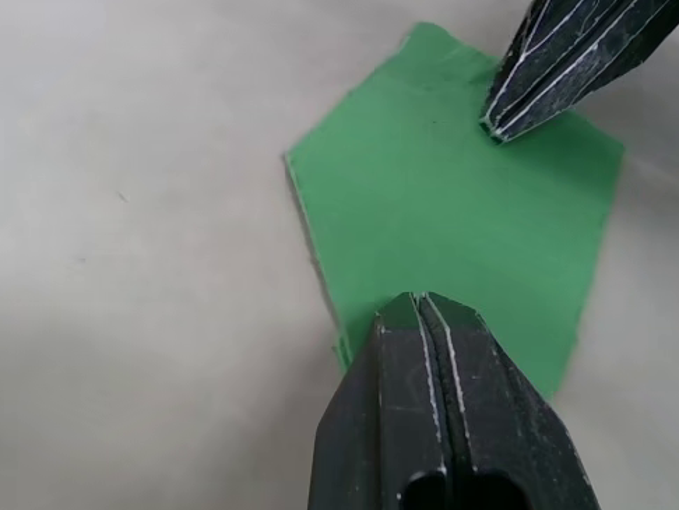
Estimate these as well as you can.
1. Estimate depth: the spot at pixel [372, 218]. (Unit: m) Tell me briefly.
0.112 metres from the camera.
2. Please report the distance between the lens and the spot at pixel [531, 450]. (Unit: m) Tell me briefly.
It's 0.058 metres away.
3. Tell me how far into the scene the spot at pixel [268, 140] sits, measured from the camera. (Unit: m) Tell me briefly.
Roughly 0.119 metres.
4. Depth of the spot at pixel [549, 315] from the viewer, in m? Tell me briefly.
Maybe 0.106 metres.
